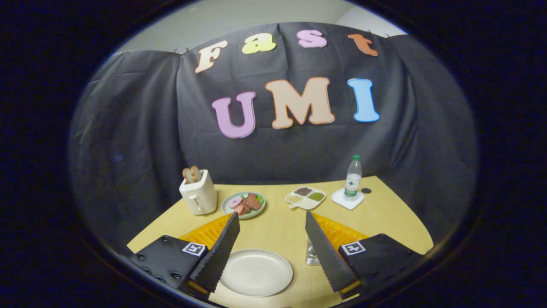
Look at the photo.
How far is the white coaster located at (347, 199) away from the white toaster located at (198, 194)? I need it in mm. Use a full sentence. The distance from the white coaster located at (347, 199) to the white toaster located at (198, 194) is 637 millimetres.
Along the camera's optical axis, how much farther is the divided dish located at (305, 197) than the white toaster located at (198, 194)? I need it in mm. Use a full sentence. The distance from the camera to the divided dish located at (305, 197) minus the distance to the white toaster located at (198, 194) comes out to 86 millimetres.
If you measured from the camera, would the white coaster located at (347, 199) or the spot at pixel (229, 132) be closer? Use a full sentence. The nearer to the camera, of the white coaster located at (347, 199) and the spot at pixel (229, 132), is the white coaster located at (347, 199).
Which has the lower depth value, the yellow wooden table located at (277, 226) or the spot at pixel (241, 94)? Use a full sentence. Of the yellow wooden table located at (277, 226) and the spot at pixel (241, 94), the shallower in depth is the yellow wooden table located at (277, 226).
What's the distance from my viewpoint to the spot at pixel (271, 231)? I need it in mm. Use a full sentence. Measured from the camera, the spot at pixel (271, 231) is 436 millimetres away.
Looking at this photo, what's the depth of the spot at pixel (283, 243)? I need it in mm. Tell me briefly. The spot at pixel (283, 243) sits 374 millimetres from the camera.
